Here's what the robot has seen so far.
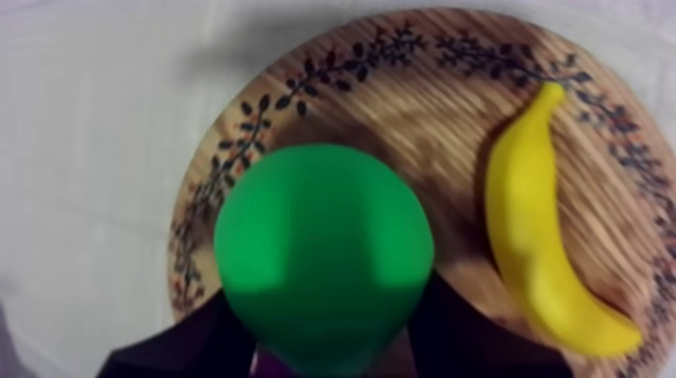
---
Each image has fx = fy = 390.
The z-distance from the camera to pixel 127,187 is 217 mm.
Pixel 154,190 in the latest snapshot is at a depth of 214 mm.
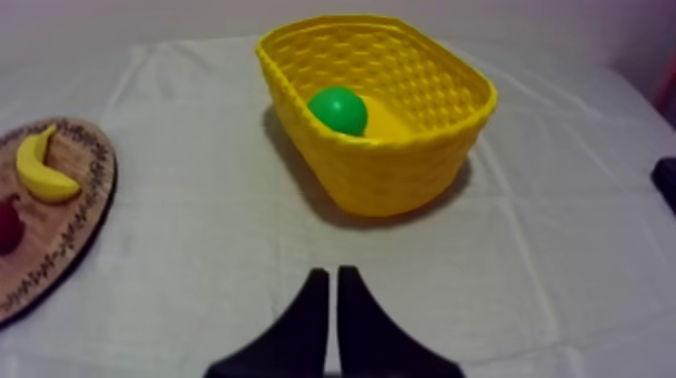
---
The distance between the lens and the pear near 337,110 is 387 mm.
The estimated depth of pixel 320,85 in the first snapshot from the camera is 182 mm.
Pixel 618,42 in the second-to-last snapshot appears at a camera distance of 158 mm.
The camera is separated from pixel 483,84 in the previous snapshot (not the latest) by 169 mm.
